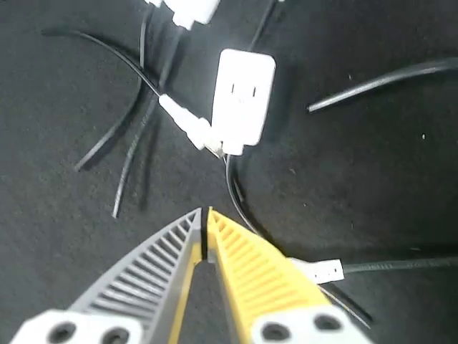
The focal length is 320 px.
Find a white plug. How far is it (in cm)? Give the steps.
Position in the image: (245, 73)
Edge pixels: (233, 154), (249, 52)
Span in the image = sqrt((249 - 233)**2 + (154 - 52)**2) = 103 px
Actual span ~ 5.6 cm
Depth = focal length * actual span / span in the image = 320 * 5.6 / 103 = 17.4 cm
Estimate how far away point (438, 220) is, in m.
0.173
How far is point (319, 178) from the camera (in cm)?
19.2
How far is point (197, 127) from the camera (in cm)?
19.4
